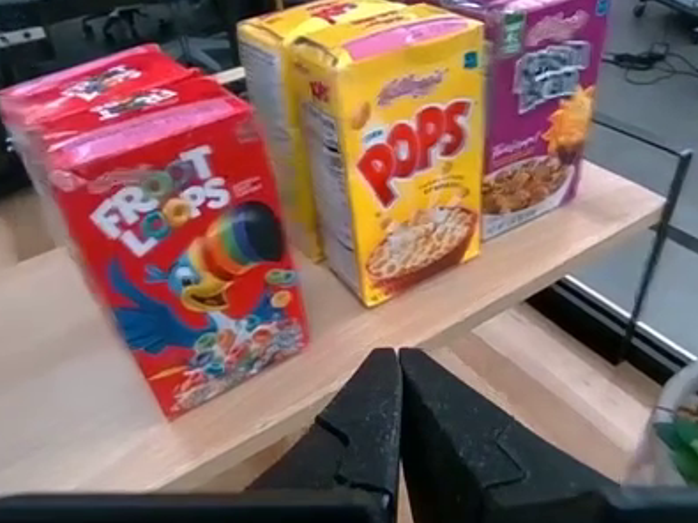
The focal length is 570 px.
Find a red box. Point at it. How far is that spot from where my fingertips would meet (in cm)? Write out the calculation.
Where the fingertips would meet: at (402, 369), depth ≈ 10.9 cm
Red box: at (179, 272), depth ≈ 21.0 cm
Ahead = object depth − fingertip depth = 21.0 − 10.9 = 10.1 cm
Right of the fingertips ≈ -7.2 cm
Down from the fingertips ≈ -1.8 cm
Distance = √(ahead² + right² + down²) = √(10.1² + (-7.2)² + (-1.8)²) = 12.5 cm
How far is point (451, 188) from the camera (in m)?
0.274
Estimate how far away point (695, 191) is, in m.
2.016
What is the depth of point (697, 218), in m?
1.900
